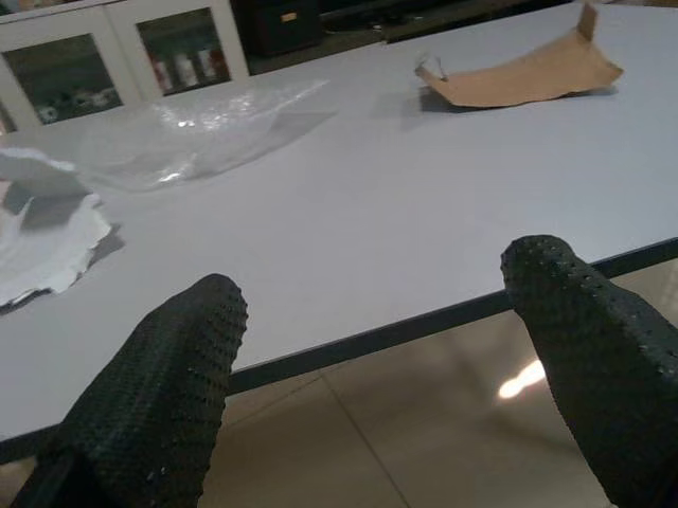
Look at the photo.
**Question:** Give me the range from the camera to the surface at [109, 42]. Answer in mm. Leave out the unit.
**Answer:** 1105

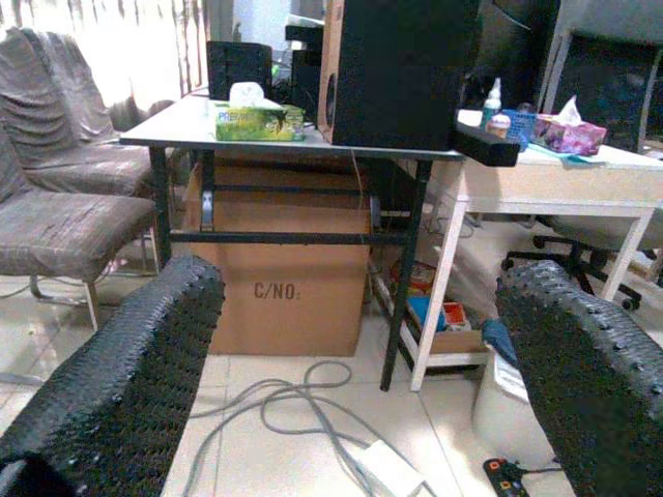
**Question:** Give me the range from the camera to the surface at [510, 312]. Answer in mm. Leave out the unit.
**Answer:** 95

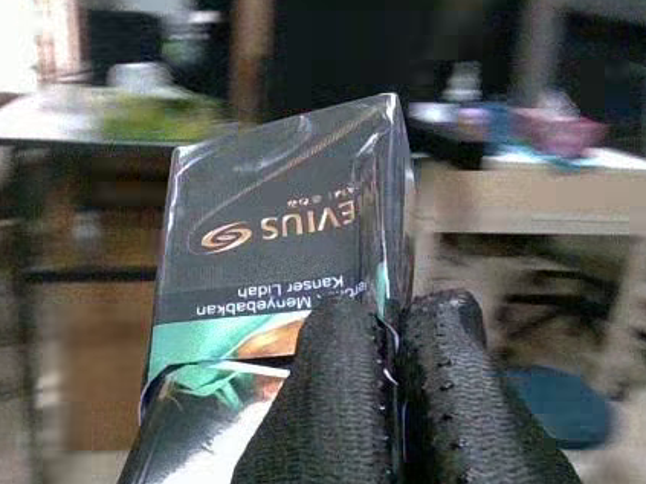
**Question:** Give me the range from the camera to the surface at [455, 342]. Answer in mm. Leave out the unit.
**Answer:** 78

